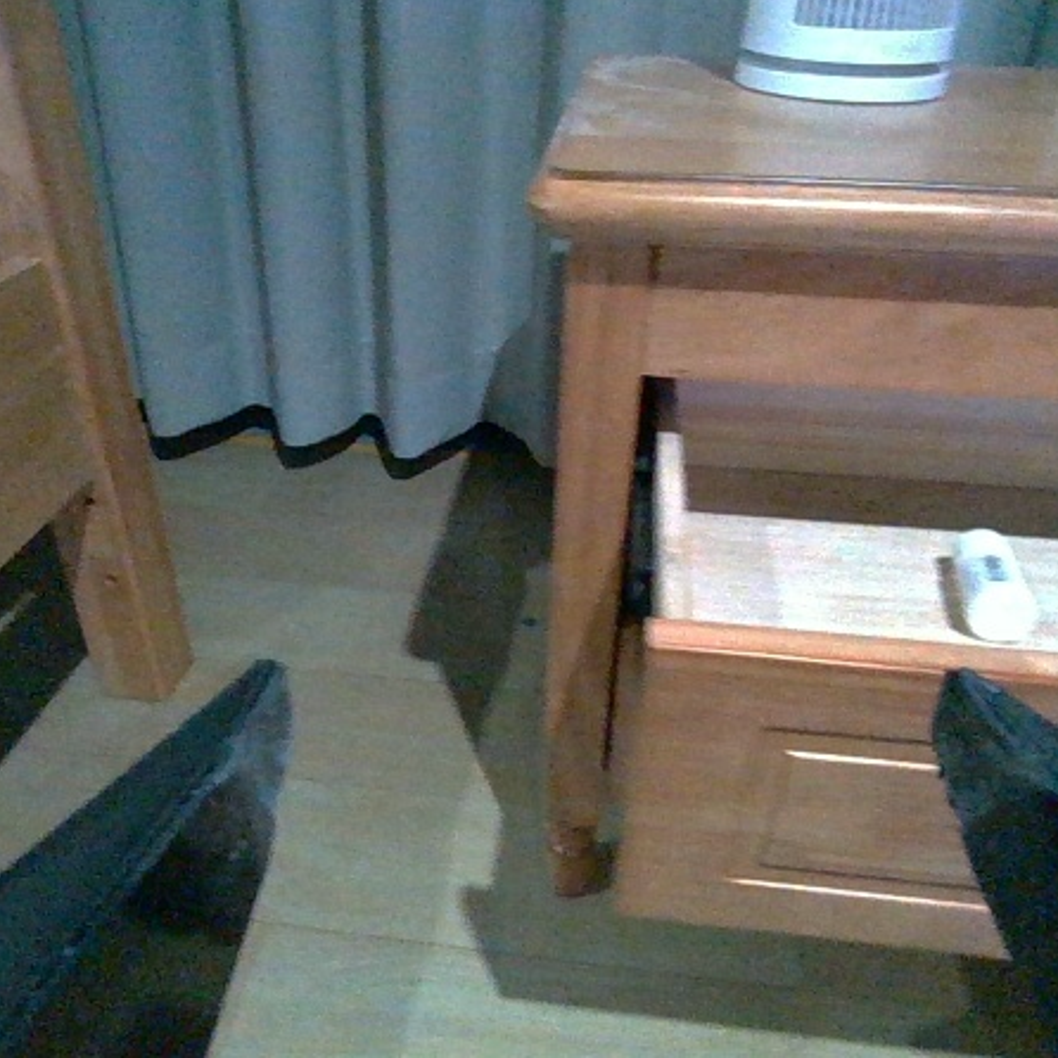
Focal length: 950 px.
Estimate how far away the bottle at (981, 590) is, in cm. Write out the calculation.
Real size ≈ 3.4 cm
Endpoints: (959, 600), (1020, 574)
Size in pixels = √((1020 − 959)² + (600 − 574)²) = 66 px
Depth = focal length × real size ÷ size in pixels = 950 × 3.4 ÷ 66 = 48.9 cm
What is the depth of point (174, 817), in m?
0.075
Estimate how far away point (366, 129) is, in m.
0.949
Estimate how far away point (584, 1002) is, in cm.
58.4
